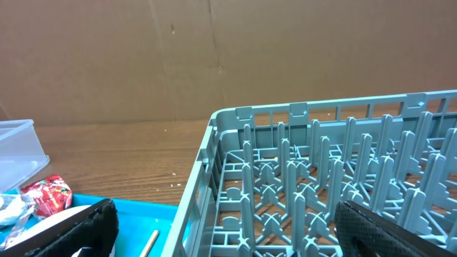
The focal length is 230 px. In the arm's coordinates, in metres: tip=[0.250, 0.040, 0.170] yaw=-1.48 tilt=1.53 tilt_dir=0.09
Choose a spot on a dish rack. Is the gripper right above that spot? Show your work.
Dish rack: at (307, 171)
Going straight down, the gripper lands: below the picture
Gap right in the picture ~ 0.107 m
Gap up in the picture ~ 0.223 m
Picture right, in the arm's axes = (cos(yaw), sin(yaw)) = (cos(-1.48), sin(-1.48)) = (0.091, -0.996)
Picture up, in the arm's axes = (-sin(yaw), cos(yaw)) = (0.996, 0.091)
Move = gap right * picture right + gap up * picture up = 0.107 * (0.091, -0.996) + 0.223 * (0.996, 0.091) = (0.232, -0.086) m
New position = tip + move = (0.250, 0.040) + (0.232, -0.086) = (0.482, -0.046) m
Length of the move = sqrt(0.232**2 + (-0.086)**2) = 0.247 m
Lined up (within 0.02 m)? 0.247 >= 0.02, so no
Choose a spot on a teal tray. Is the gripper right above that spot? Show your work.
Teal tray: at (145, 217)
Going straight down, the gripper lands: below the picture
Gap right in the picture ~ -0.144 m
Gap up in the picture ~ 0.176 m
Picture right, in the arm's axes = (cos(yaw), sin(yaw)) = (cos(-1.48), sin(-1.48)) = (0.091, -0.996)
Picture up, in the arm's axes = (-sin(yaw), cos(yaw)) = (0.996, 0.091)
Move = gap right * picture right + gap up * picture up = -0.144 * (0.091, -0.996) + 0.176 * (0.996, 0.091) = (0.162, 0.159) m
New position = tip + move = (0.250, 0.040) + (0.162, 0.159) = (0.412, 0.199) m
Length of the move = sqrt(0.162**2 + 0.159**2) = 0.227 m
Lined up (within 0.02 m)? 0.227 >= 0.02, so no
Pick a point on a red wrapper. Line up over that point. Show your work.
Red wrapper: at (50, 192)
Going straight down, the gripper lands: below the picture
Gap right in the picture ~ -0.312 m
Gap up in the picture ~ 0.219 m
Picture right, in the arm's axes = (cos(yaw), sin(yaw)) = (cos(-1.48), sin(-1.48)) = (0.091, -0.996)
Picture up, in the arm's axes = (-sin(yaw), cos(yaw)) = (0.996, 0.091)
Move = gap right * picture right + gap up * picture up = -0.312 * (0.091, -0.996) + 0.219 * (0.996, 0.091) = (0.190, 0.331) m
New position = tip + move = (0.250, 0.040) + (0.190, 0.331) = (0.440, 0.371) m
Length of the move = sqrt(0.190**2 + 0.331**2) = 0.382 m
Lined up already (within 0.02 m)? 0.382 >= 0.02, so no
